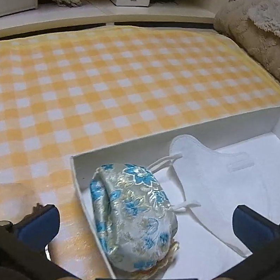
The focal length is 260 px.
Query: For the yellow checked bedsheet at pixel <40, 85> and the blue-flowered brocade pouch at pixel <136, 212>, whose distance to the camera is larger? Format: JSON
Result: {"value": "yellow checked bedsheet"}
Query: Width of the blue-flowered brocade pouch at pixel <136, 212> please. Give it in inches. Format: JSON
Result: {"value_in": 2.5}
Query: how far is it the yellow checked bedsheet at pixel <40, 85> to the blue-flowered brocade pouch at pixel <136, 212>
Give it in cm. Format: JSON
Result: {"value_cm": 26.8}
